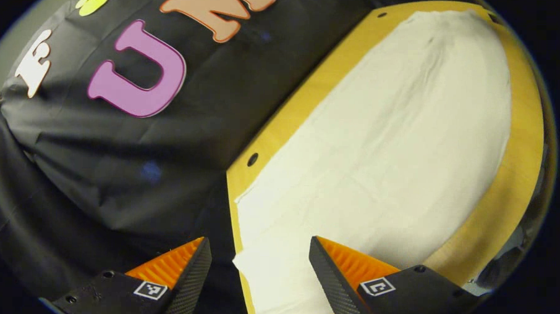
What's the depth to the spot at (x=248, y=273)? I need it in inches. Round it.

12 in, roughly.

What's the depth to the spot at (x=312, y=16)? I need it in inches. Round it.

22 in, roughly.

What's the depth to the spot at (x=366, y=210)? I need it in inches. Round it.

9 in, roughly.

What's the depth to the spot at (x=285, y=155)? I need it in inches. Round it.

20 in, roughly.

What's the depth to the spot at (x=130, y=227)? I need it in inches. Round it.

22 in, roughly.

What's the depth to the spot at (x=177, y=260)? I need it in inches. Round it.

4 in, roughly.

